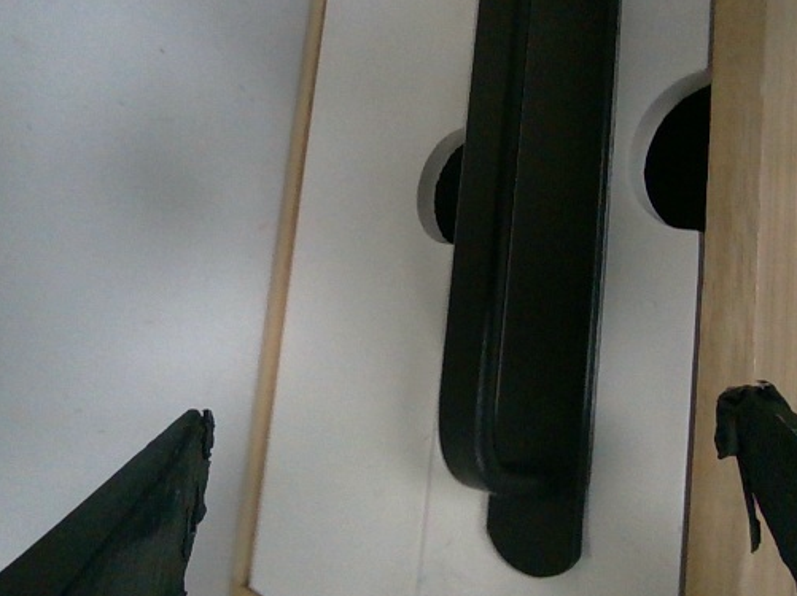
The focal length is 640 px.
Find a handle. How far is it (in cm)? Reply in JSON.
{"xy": [495, 387], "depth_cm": 14.5}
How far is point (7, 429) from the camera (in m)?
0.235
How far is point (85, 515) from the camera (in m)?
0.075
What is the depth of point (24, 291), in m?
0.241
